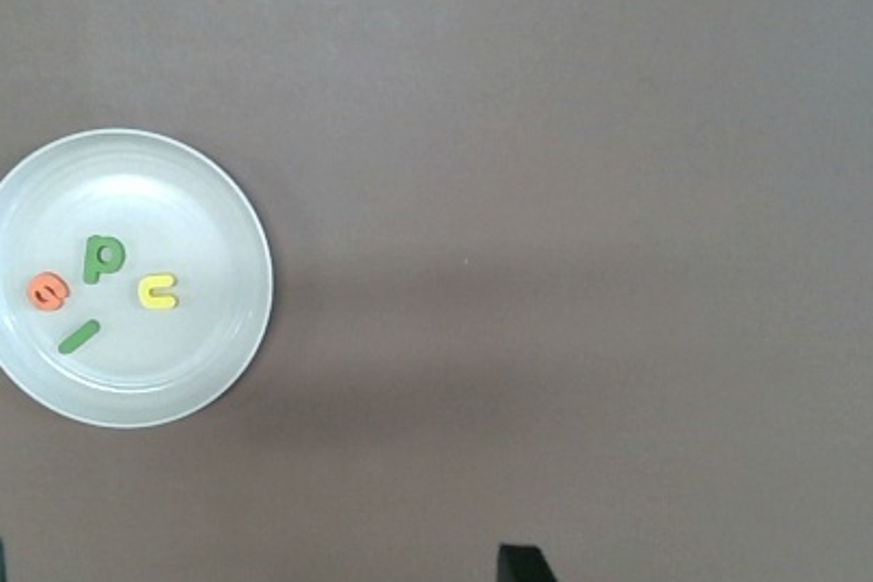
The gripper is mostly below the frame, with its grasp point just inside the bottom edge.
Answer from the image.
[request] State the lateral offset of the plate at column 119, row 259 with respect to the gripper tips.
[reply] 4.5 inches to the left
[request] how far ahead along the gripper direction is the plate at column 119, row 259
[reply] 15.8 inches
